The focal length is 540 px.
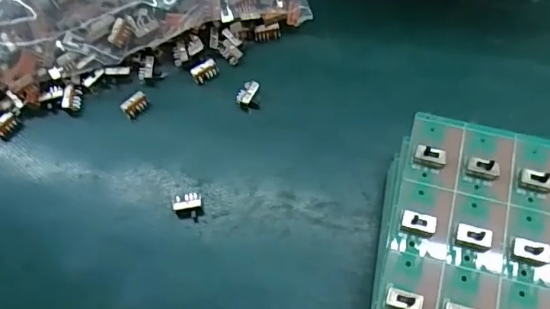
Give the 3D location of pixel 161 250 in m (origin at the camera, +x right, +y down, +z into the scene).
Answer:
(-0.052, 0.044, 0.248)

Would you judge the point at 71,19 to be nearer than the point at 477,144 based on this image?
No

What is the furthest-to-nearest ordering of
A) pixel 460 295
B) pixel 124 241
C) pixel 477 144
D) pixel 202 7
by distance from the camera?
pixel 202 7, pixel 124 241, pixel 477 144, pixel 460 295

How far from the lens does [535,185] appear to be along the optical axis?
213 millimetres

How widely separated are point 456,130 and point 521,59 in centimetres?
7.5

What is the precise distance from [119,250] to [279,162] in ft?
0.282

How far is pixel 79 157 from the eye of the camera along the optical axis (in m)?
0.270

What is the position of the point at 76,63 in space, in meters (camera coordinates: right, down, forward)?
(-0.101, -0.046, 0.274)

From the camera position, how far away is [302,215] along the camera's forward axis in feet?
0.820

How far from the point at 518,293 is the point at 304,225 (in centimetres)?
9.3

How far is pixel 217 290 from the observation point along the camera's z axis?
0.241m

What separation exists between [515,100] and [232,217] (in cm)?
14.9

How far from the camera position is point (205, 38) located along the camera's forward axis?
281 millimetres

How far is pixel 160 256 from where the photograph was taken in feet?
0.812

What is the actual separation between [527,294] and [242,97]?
6.01 inches

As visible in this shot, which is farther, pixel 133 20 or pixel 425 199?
pixel 133 20

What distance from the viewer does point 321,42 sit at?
0.287 m

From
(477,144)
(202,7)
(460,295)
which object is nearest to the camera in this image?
(460,295)

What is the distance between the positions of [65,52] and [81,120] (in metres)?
0.035

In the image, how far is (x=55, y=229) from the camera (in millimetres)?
257

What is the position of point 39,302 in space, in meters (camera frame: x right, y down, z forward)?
(-0.105, 0.066, 0.240)

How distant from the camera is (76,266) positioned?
0.247m

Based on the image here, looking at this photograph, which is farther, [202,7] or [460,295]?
[202,7]
